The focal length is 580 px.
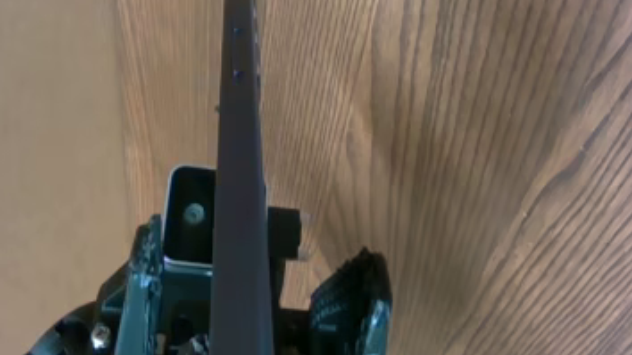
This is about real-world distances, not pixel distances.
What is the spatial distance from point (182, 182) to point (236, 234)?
0.153 meters

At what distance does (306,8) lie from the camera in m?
0.373

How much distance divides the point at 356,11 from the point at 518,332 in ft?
0.758

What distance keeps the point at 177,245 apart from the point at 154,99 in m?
0.329

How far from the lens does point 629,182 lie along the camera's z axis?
0.303m

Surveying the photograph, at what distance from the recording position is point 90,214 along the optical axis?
0.621 meters

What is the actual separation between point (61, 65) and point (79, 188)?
0.149 meters

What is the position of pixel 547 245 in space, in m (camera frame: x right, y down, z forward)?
(0.132, 0.039, 0.349)

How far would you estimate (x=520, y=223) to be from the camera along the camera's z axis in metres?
0.352

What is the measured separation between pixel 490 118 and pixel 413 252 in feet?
0.406

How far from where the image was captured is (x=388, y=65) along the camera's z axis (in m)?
0.355

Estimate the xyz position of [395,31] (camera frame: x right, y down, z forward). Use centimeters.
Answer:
(4.5, -8.5, 34.1)

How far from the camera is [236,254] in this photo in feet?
0.294

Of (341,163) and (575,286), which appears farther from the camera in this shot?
(341,163)

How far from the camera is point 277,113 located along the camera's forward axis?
435mm

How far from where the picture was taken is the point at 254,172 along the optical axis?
104 mm

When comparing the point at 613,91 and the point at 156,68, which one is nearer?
the point at 613,91

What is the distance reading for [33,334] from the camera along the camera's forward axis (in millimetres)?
648

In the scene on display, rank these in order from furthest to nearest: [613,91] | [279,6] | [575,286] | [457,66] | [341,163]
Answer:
[341,163]
[279,6]
[575,286]
[457,66]
[613,91]

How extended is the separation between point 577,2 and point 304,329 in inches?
7.79

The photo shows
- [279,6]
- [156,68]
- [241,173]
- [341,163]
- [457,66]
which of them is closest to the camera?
[241,173]

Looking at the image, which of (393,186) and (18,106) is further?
(18,106)

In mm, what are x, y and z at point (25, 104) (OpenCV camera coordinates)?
(-254, -64, 481)
